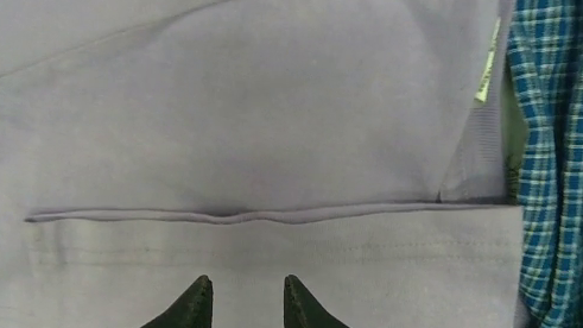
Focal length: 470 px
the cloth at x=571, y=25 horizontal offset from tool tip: 10.7 cm to the right.
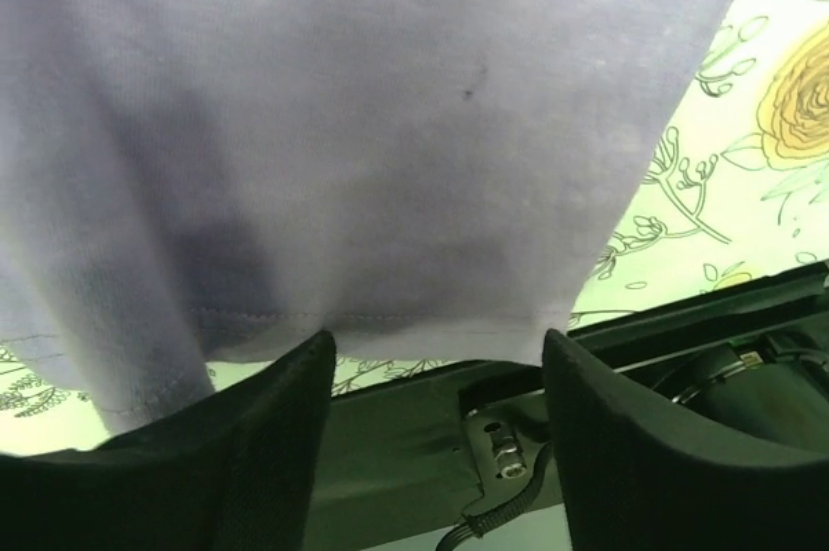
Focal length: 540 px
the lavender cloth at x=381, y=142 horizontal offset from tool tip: 1.1 cm to the left.
